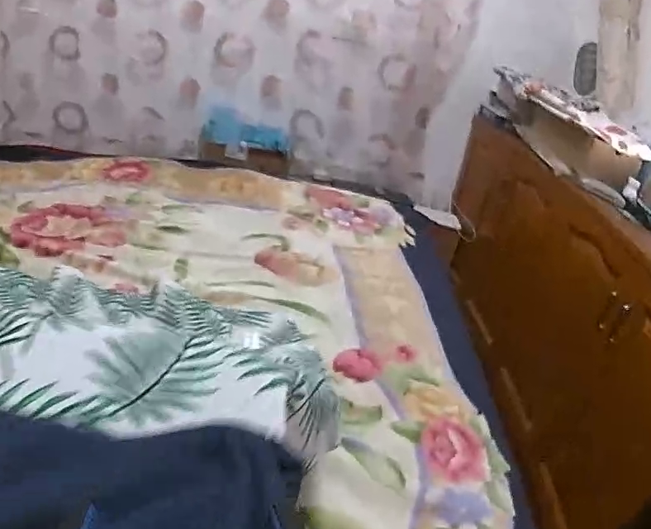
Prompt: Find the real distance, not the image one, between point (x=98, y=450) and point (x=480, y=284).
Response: 1.79 meters.

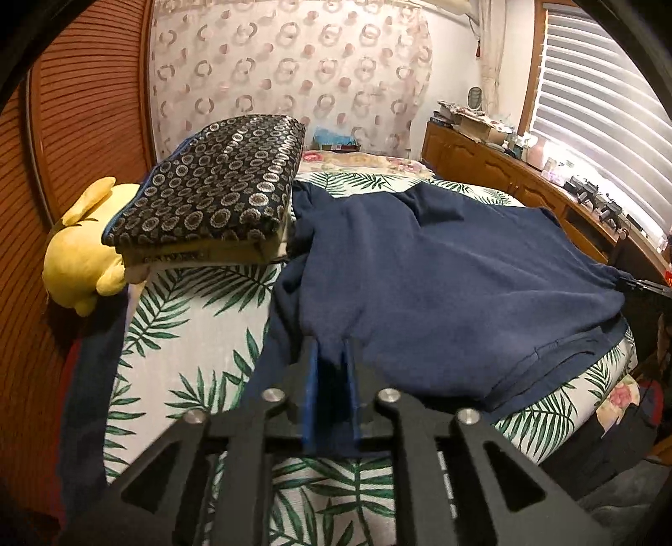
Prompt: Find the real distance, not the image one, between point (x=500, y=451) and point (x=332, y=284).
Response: 0.15 meters.

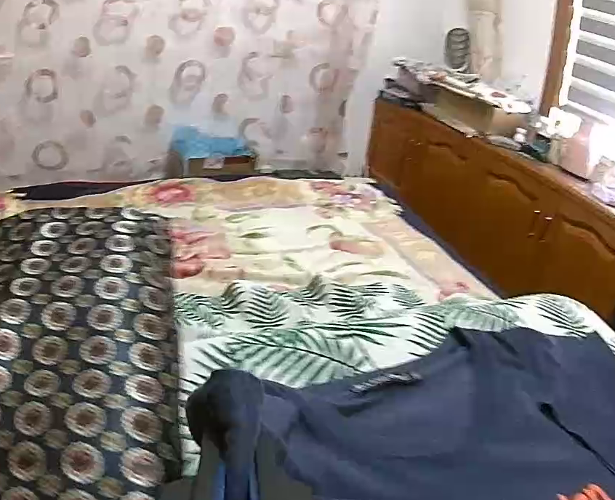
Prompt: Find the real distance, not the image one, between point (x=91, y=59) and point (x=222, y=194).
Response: 0.93 meters.

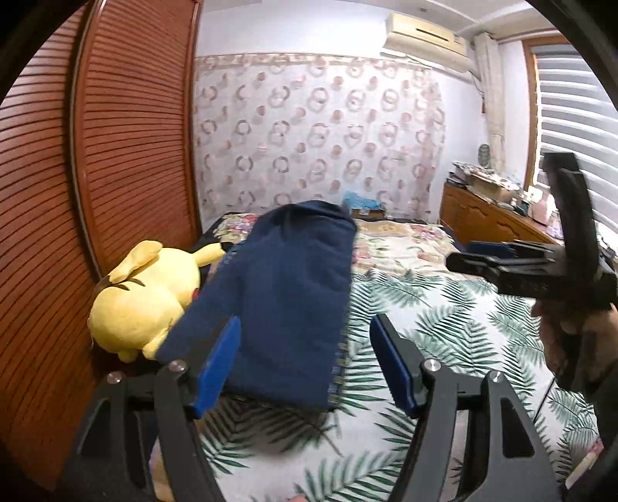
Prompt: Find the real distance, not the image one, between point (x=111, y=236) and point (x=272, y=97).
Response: 1.70 meters.

